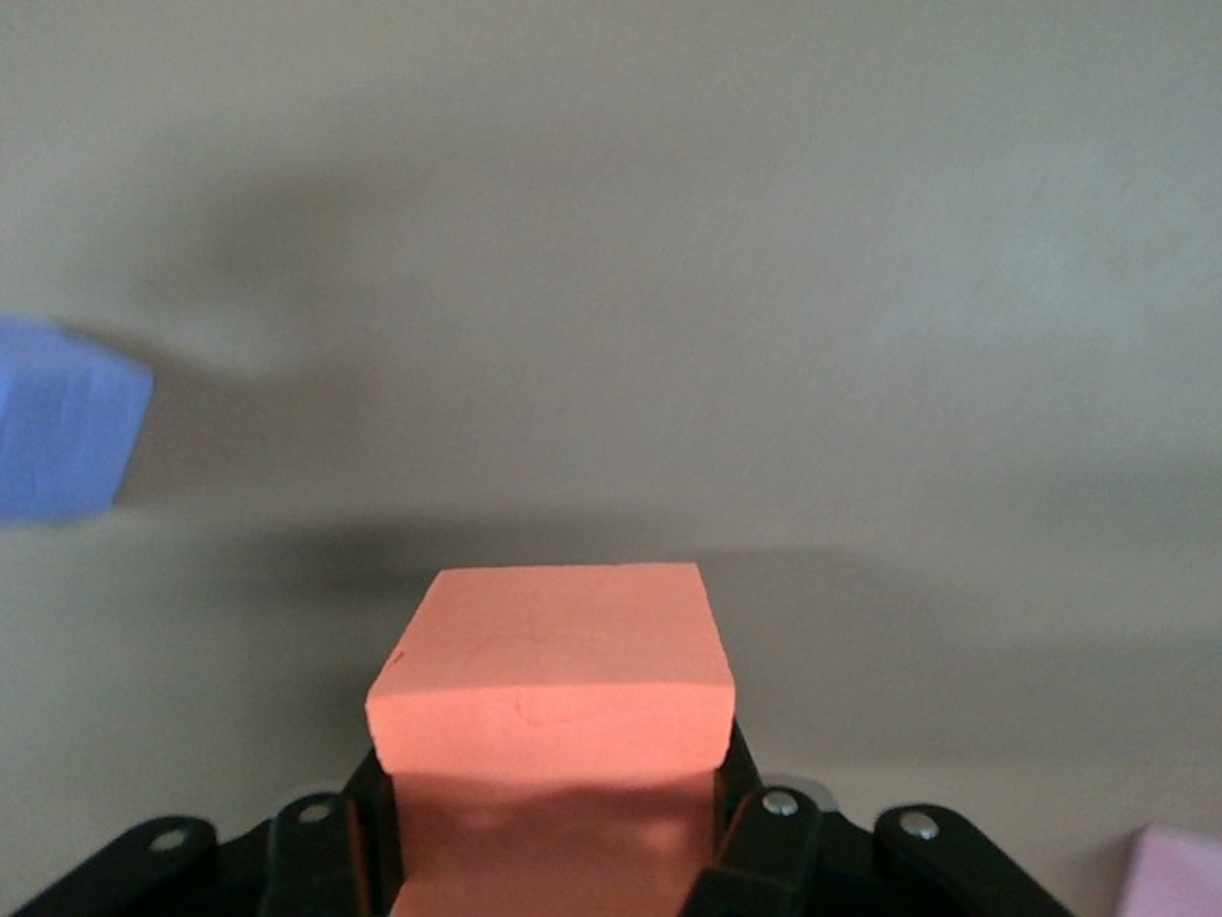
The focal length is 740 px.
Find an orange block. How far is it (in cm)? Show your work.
Position in the image: (548, 705)
Opposite edges: (375, 740), (728, 740)
Apparent span = 728 − 375 = 353 px
Physical span ≈ 6.0 cm
Depth = focal length × physical span / apparent span = 740 × 6.0 / 353 = 12.6 cm
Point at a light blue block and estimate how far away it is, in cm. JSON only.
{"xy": [73, 396], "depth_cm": 25.0}
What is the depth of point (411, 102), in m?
0.27
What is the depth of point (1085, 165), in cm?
23.7
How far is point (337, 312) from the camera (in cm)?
27.5
